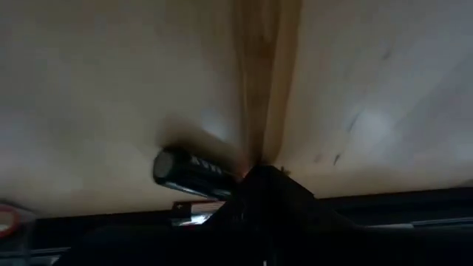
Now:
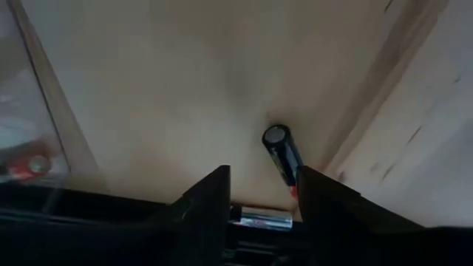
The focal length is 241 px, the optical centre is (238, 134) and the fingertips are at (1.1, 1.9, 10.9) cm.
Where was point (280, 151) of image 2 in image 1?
[178, 180]
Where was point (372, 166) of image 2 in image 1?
[315, 158]
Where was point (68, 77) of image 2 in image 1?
out of view
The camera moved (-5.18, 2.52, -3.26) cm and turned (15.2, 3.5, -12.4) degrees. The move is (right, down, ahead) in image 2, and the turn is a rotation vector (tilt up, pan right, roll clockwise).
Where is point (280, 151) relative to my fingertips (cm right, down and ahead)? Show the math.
Same point in image 1: (178, 180)
Lens distortion: small
With the camera's turn undone = (178, 180) rotated by (-15.2, -3.5, 12.4) degrees = (139, 235)
Shift in x = 139 - 280 = -141 px
Pixels from centre = 139 - 238 = -99 px
Depth = (focal length * move right - pixels from centre * move ahead) / shift = (241 * (-5.18) - (-99) * (-3.26)) / (-141) = (-1248.38 - 322.74) / (-141) = -1571.12 / (-141) = 11.1 cm
Right of the camera = (x - centre x) * depth / focal length = (280 - 238) * 11.1 / 241 = 1.9 cm
Down from the camera = (y - centre y) * depth / focal length = (151 - 134) * 11.1 / 241 = 0.8 cm
From the fingertips = (right, down, depth) - fingertips = (1.9, 0.8, 11.1) - (1.1, 1.9, 10.9) = (0.8, -1.1, 0.2) cm
Between the fingers? maybe
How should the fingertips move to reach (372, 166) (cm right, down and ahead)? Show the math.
Same point in image 1: (315, 158)
Lens distortion: small
With the camera's turn undone = (315, 158) rotated by (-15.2, -3.5, 12.4) degrees = (290, 240)
Shift in x = 290 - 372 = -82 px
Pixels from centre = 290 - 238 = 52 px
Depth = (focal length * move right - pixels from centre * move ahead) / shift = (241 * (-5.18) - 52 * (-3.26)) / (-82) = (-1248.38 - (-169.52)) / (-82) = -1078.86 / (-82) = 13.2 cm
Right of the camera = (x - centre x) * depth / focal length = (372 - 238) * 13.2 / 241 = 7.3 cm
Down from the camera = (y - centre y) * depth / focal length = (166 - 134) * 13.2 / 241 = 1.8 cm
From the fingertips = (right, down, depth) - fingertips = (7.3, 1.8, 13.2) - (1.1, 1.9, 10.9) = (6.2, -0.1, 2.3) cm
Between the fingers? no
